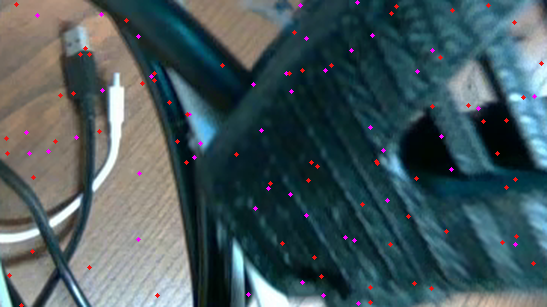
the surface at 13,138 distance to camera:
217 millimetres.
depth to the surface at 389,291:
41 millimetres.
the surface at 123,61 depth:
247 millimetres.
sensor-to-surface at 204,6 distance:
274 millimetres.
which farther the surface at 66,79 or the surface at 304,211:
The surface at 66,79.
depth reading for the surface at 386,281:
41 millimetres.
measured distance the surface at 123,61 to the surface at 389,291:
231 millimetres.
